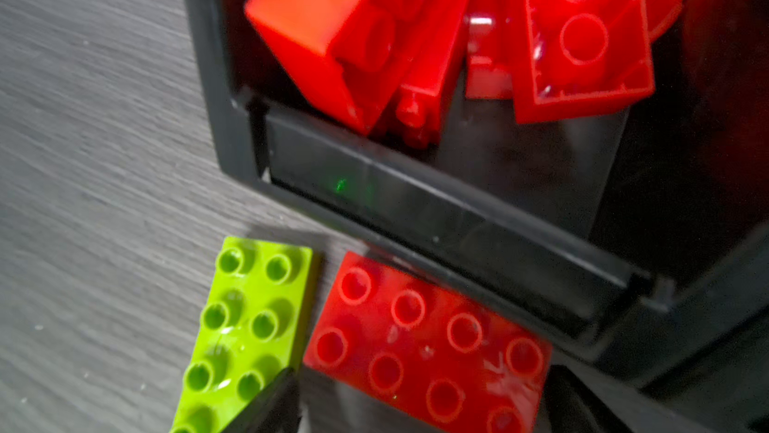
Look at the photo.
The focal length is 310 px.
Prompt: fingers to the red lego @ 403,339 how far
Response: I estimate 20 mm.

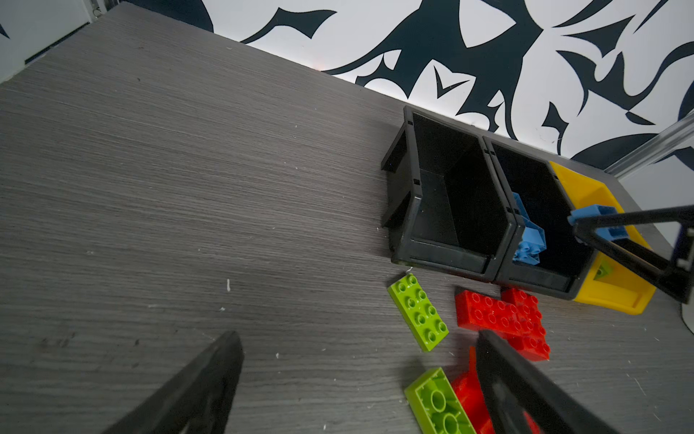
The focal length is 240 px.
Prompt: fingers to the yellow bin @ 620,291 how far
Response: I estimate 426 mm.

